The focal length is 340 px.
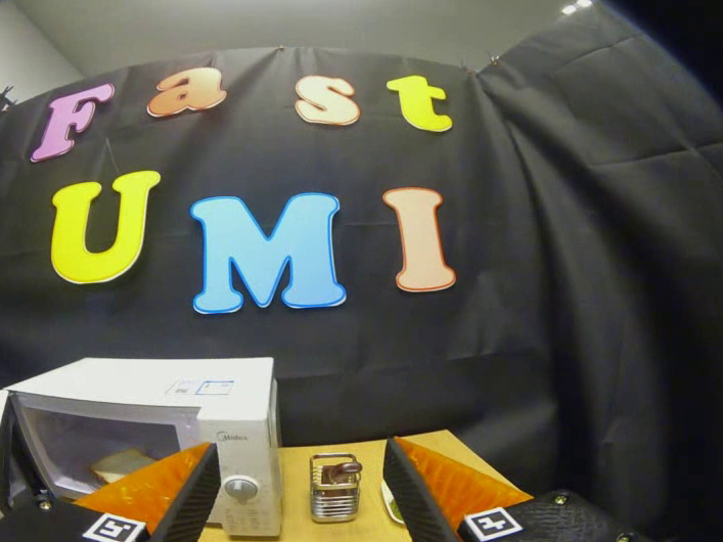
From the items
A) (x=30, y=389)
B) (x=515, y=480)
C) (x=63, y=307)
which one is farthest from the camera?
(x=515, y=480)

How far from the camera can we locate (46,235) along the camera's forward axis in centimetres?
55.1

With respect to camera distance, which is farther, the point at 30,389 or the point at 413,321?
the point at 413,321

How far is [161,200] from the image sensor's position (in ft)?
2.169

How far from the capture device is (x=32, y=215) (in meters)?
0.540

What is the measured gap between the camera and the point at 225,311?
666 mm

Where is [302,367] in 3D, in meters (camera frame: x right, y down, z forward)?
(-0.129, 0.244, 0.691)

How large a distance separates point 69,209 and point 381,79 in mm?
1016

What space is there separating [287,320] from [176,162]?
53.0 cm

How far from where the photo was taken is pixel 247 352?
26.26 inches

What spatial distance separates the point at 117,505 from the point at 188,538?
0.093 ft

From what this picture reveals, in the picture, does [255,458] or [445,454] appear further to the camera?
[445,454]

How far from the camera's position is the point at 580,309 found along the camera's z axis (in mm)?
678

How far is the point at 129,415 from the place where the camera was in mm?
276

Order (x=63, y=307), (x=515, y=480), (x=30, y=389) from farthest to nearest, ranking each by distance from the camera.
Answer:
(x=515, y=480)
(x=63, y=307)
(x=30, y=389)

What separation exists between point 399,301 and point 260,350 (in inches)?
13.65

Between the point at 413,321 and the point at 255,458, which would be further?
the point at 413,321

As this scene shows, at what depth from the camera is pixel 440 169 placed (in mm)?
868

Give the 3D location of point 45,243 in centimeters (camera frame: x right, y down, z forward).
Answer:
(-78.9, -11.7, 54.8)

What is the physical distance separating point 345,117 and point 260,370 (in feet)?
2.527

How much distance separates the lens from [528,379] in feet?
2.545

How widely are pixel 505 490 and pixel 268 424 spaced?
11.57 inches

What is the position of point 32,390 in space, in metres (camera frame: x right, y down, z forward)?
(-0.430, 0.166, 0.239)
